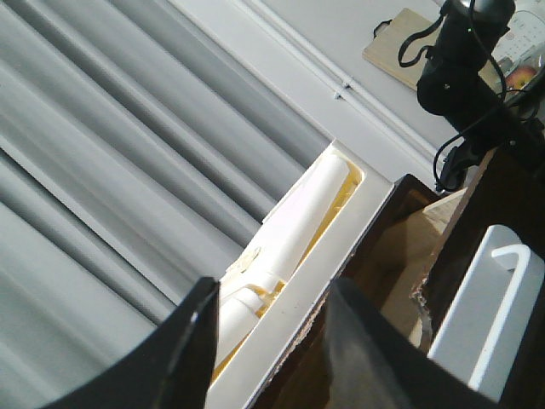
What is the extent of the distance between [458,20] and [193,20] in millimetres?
978

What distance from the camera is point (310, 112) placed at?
117.8cm

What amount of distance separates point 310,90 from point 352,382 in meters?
1.165

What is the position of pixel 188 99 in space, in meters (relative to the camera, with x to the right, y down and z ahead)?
(-0.221, -0.231, 1.101)

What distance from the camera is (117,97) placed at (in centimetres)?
102.9

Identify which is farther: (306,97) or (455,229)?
(306,97)

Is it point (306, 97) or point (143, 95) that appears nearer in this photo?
point (143, 95)

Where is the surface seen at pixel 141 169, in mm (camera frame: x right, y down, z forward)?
(-292, -39, 937)

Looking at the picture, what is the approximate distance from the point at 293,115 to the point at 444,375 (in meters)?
1.134

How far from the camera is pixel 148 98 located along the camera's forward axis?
1023 millimetres

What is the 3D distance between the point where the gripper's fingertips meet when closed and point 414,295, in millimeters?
148

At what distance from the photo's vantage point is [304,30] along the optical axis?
130.0 cm

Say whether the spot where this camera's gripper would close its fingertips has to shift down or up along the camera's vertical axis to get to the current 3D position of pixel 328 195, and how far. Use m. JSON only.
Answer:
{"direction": "up", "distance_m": 0.026}

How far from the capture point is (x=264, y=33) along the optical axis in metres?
1.263

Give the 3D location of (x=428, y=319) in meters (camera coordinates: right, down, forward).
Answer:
(0.086, 0.073, 0.234)

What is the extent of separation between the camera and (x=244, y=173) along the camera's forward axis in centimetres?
105.2

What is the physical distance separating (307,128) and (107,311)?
27.14 inches

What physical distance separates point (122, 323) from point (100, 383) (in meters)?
0.766

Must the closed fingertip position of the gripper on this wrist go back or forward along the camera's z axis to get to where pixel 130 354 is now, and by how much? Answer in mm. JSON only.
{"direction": "back", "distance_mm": 41}

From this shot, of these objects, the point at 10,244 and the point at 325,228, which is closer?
the point at 325,228

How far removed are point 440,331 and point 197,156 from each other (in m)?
0.831

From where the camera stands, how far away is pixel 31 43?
98.8cm

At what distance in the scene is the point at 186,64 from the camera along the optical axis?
1166mm

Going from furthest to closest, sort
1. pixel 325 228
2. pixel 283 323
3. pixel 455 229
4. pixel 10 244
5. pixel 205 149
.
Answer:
pixel 205 149 > pixel 10 244 > pixel 325 228 > pixel 283 323 > pixel 455 229

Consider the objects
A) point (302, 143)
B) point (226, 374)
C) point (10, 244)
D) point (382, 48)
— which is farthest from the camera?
point (382, 48)

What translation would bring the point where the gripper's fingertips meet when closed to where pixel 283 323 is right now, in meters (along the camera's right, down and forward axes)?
(0.009, 0.068, 0.196)

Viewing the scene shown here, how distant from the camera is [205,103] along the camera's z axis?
110.4cm
